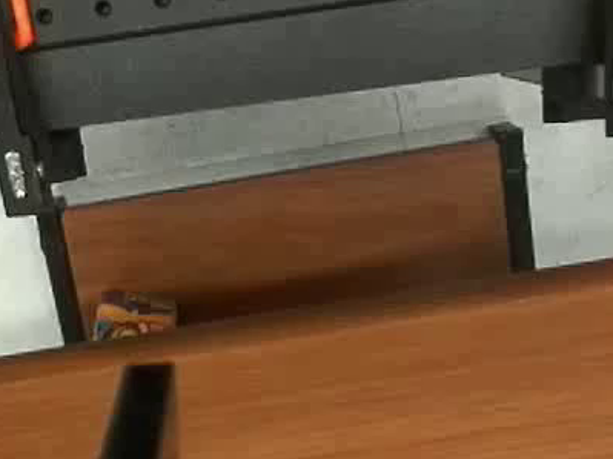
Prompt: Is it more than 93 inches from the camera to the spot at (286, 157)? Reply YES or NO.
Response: NO

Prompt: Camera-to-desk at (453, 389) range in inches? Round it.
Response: 21

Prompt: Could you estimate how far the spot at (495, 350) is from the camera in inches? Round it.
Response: 21

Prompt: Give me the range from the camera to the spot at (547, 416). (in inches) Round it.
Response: 21

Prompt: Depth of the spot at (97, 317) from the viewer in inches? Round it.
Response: 33

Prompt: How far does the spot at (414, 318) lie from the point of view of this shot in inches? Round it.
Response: 21

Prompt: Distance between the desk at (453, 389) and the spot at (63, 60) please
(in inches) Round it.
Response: 9

